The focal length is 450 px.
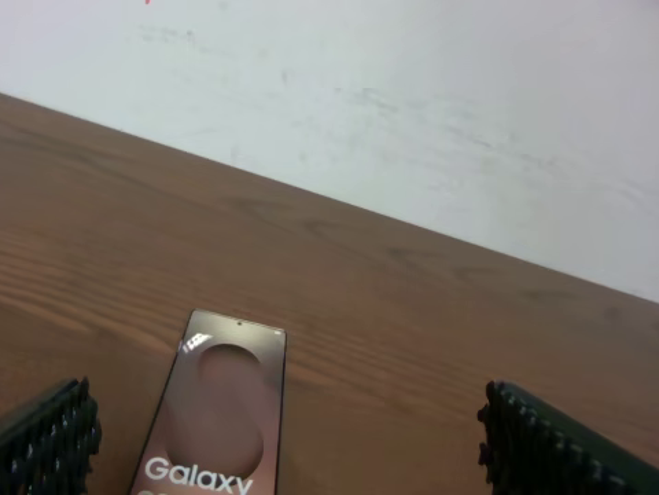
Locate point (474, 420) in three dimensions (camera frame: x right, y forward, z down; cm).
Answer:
(11.5, 36.2, 13.7)

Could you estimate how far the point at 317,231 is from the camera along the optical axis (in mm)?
533

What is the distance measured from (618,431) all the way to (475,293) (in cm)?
19.2

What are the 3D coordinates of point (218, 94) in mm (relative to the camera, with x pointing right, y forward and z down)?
(-138, 548, -191)

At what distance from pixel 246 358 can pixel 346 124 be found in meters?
0.361

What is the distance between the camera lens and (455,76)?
55.8 centimetres

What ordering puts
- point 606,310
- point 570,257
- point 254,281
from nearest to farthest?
point 254,281, point 606,310, point 570,257

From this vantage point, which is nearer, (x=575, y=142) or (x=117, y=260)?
(x=117, y=260)

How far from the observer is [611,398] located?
46.7cm

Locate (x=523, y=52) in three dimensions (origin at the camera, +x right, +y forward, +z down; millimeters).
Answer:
(233, 552, -235)

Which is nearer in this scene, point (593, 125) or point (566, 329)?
point (566, 329)

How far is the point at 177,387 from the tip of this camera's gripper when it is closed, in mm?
215

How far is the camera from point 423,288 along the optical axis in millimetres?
515

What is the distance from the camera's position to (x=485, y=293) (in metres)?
0.559

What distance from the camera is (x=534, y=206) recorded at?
66.2cm

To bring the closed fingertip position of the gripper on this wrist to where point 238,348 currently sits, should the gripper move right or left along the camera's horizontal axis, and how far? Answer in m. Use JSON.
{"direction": "left", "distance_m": 0.060}

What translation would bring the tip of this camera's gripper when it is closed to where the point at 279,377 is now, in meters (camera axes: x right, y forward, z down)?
(-0.029, 0.222, 0.059)

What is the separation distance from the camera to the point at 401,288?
1.627 ft

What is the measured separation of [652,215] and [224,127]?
0.631 metres

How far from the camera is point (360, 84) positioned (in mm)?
554

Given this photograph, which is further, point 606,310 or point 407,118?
point 606,310

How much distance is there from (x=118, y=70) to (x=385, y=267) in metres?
0.399

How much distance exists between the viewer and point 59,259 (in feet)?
1.107

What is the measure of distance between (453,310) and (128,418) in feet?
1.159

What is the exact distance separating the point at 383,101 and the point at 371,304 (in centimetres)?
27.0

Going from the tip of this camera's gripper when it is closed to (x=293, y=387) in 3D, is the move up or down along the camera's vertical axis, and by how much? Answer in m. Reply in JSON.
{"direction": "down", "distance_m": 0.067}

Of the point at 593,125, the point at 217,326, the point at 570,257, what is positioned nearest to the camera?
the point at 217,326
